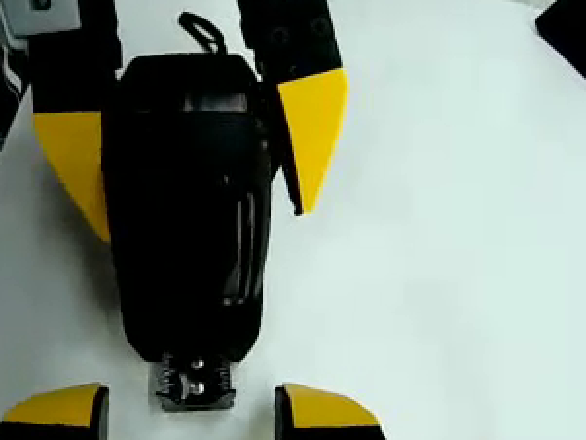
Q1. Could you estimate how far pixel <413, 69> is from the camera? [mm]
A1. The camera is 292 mm from pixel <413, 69>.

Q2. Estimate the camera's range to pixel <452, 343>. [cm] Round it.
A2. Around 16 cm.

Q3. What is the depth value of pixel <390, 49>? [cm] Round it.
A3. The camera is 31 cm from pixel <390, 49>.

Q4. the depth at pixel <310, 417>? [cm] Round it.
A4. That's 9 cm.

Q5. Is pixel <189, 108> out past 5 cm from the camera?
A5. yes

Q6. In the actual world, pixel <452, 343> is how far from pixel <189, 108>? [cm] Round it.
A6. It's about 14 cm.

